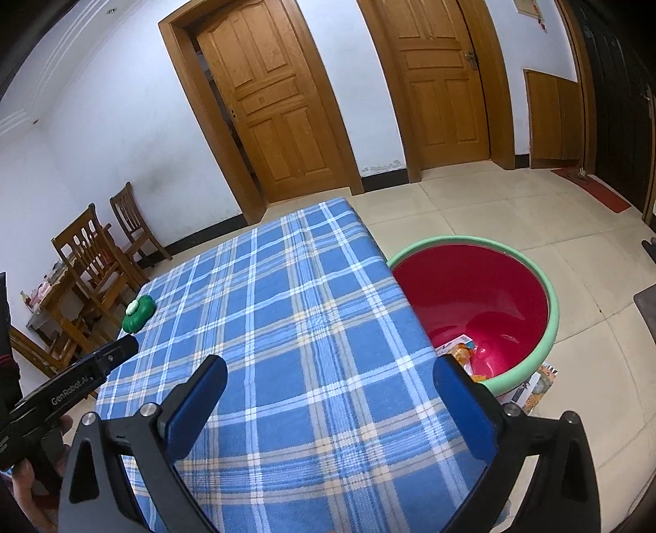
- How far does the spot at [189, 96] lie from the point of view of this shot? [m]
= 1.208
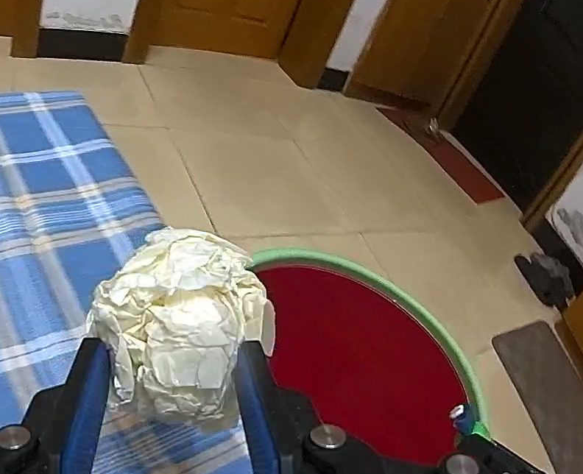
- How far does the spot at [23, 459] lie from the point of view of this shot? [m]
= 0.061
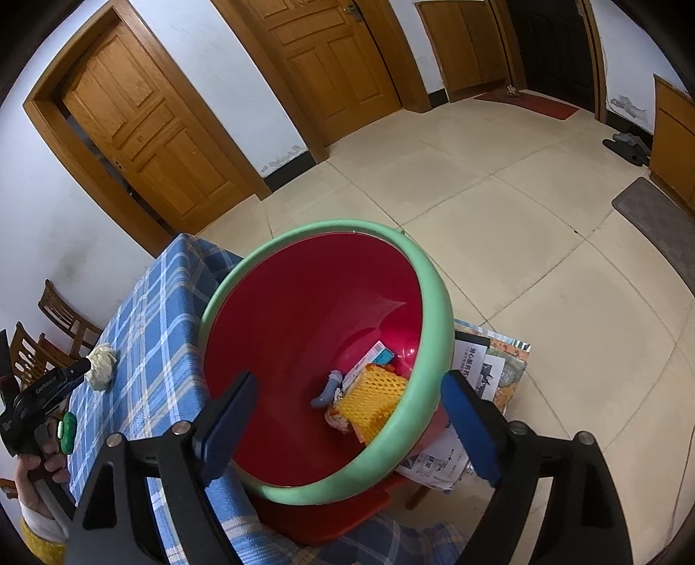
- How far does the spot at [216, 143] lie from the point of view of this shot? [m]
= 1.381
